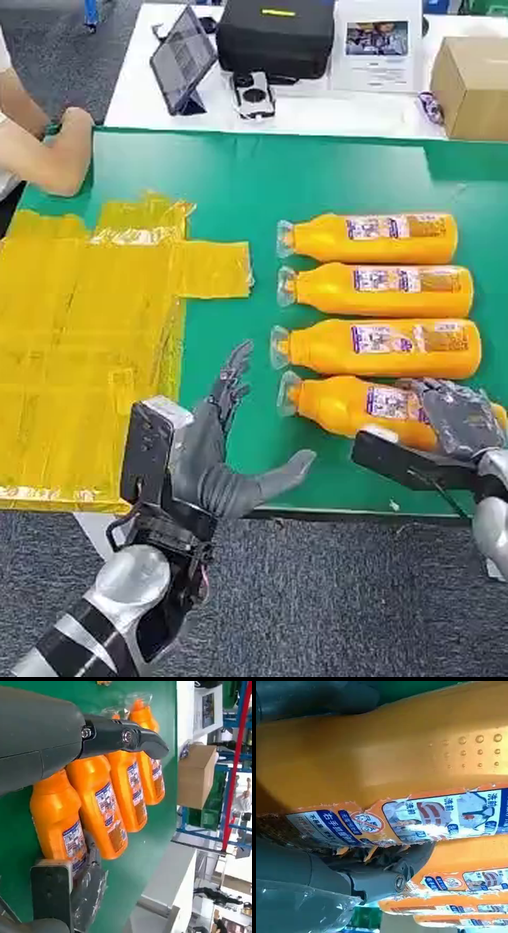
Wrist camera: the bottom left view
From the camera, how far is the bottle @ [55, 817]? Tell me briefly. 13 inches.
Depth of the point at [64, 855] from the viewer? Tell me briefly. 14 inches.
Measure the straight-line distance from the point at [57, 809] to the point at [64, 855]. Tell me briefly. approx 3 inches
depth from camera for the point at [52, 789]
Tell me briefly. I'd say 13 inches.
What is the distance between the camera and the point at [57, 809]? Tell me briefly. Depth: 13 inches.
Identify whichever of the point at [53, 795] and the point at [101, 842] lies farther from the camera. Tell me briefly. That would be the point at [101, 842].
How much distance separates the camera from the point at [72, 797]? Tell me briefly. That's 13 inches.
